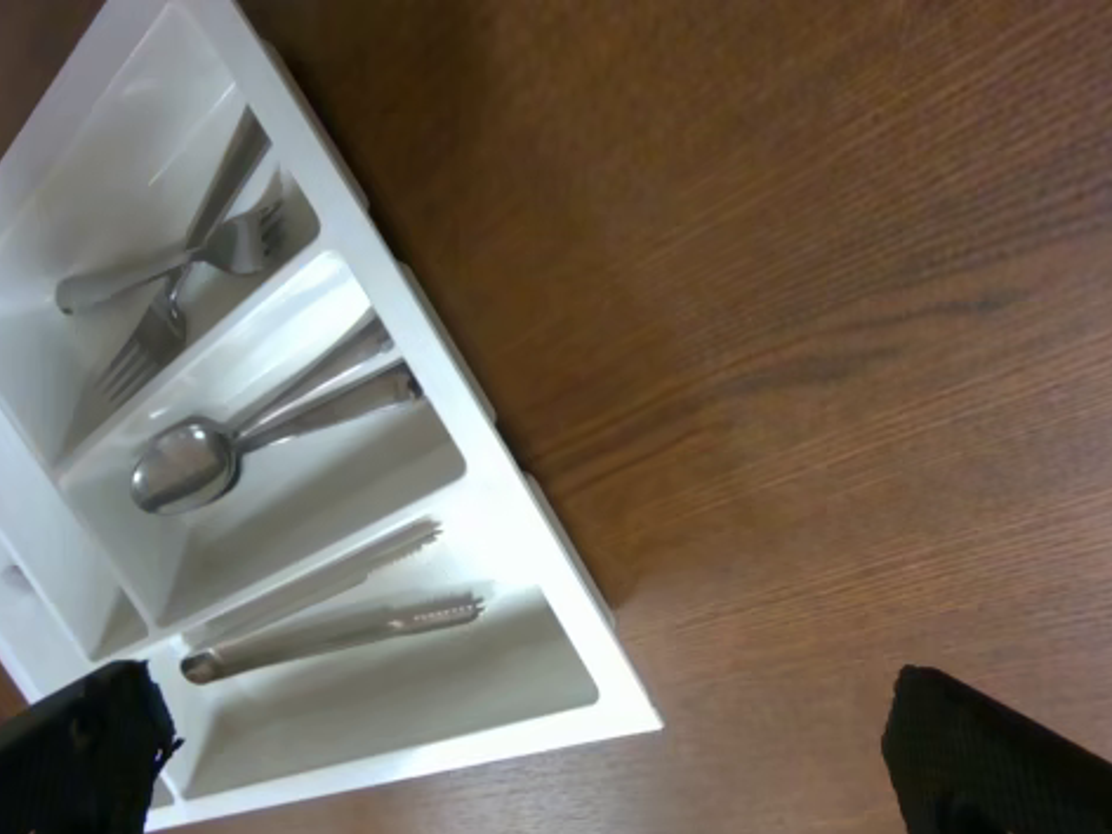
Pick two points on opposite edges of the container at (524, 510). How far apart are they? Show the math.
True size: about 33.0 cm
Edge pixels: (4, 155), (388, 782)
Size in the image = sqrt((388 - 4)^2 + (782 - 155)^2) = 735 px
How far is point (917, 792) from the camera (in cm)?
8.8
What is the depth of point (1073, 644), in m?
0.262
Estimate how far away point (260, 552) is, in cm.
39.2
